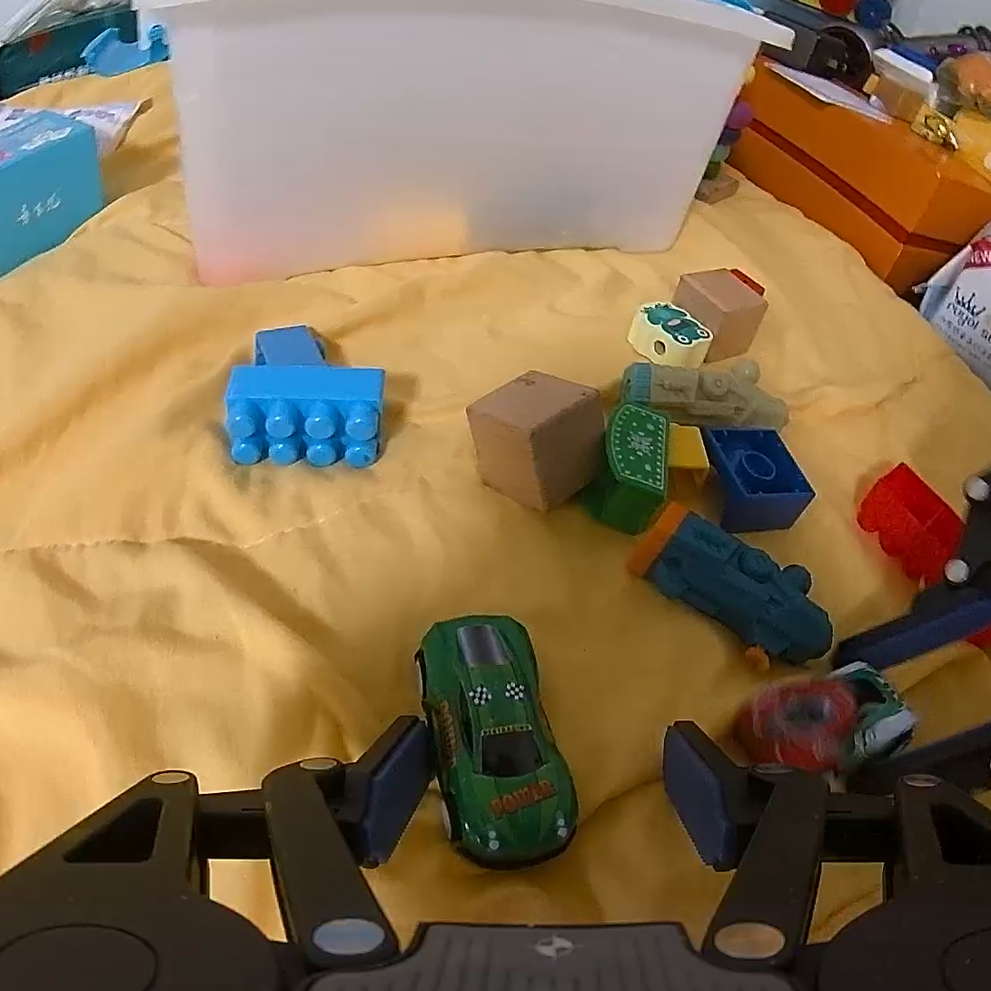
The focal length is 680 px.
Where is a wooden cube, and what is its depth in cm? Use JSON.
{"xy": [540, 439], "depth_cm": 18.9}
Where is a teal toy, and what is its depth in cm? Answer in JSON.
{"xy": [730, 589], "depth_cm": 19.1}
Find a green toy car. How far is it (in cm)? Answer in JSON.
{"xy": [499, 738], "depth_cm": 14.9}
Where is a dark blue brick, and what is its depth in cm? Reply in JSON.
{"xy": [762, 480], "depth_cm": 21.9}
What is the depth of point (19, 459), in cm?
17.3
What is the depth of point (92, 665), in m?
0.142
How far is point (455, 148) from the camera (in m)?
0.233
